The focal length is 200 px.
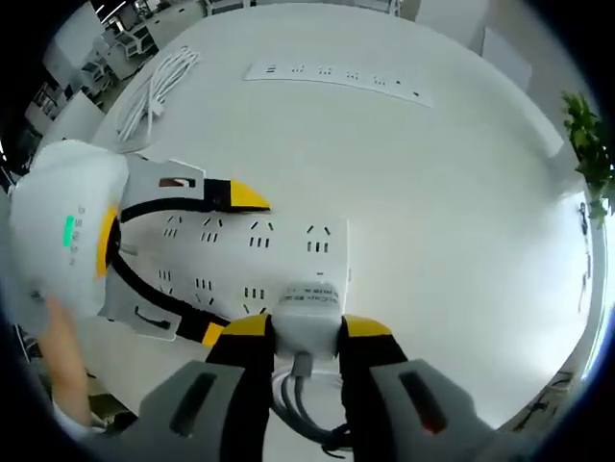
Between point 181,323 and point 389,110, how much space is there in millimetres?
330

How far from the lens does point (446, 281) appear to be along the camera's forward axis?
179 mm

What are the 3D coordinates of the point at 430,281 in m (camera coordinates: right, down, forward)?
(0.129, 0.055, 0.180)

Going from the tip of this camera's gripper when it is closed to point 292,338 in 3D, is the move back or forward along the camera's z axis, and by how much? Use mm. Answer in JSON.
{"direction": "back", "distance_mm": 30}

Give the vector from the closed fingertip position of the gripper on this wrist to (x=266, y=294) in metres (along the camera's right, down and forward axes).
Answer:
(-0.044, -0.003, 0.027)

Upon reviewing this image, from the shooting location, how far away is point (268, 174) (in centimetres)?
20.6

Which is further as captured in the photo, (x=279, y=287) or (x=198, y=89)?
(x=198, y=89)

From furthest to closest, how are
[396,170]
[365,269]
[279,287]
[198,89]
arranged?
[198,89]
[396,170]
[365,269]
[279,287]

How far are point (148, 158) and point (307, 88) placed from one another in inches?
9.92

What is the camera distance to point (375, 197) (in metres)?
0.20

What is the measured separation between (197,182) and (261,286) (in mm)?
96

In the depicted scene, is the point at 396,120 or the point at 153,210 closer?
the point at 153,210

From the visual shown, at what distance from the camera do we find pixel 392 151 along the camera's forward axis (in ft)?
0.69

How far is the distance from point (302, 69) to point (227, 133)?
16.3 centimetres

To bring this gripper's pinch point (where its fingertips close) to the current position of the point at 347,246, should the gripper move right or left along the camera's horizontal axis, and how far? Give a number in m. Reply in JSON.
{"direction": "right", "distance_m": 0.022}

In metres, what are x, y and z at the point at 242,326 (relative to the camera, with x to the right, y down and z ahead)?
(-0.033, 0.050, 0.092)

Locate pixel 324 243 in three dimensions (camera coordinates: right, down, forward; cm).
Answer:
(1.4, 1.2, 16.6)

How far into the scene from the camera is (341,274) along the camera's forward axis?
0.15 m

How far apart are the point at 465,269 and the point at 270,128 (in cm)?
28.6

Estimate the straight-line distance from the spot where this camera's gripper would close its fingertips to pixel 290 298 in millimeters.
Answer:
28

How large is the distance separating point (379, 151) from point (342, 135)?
4.6 centimetres

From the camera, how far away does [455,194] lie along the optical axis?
0.20m

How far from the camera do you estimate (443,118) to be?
22.8 centimetres

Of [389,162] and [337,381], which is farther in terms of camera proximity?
[389,162]

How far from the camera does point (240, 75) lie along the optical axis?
249 mm

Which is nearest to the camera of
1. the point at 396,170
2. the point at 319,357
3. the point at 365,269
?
the point at 319,357

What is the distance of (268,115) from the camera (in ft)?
0.73
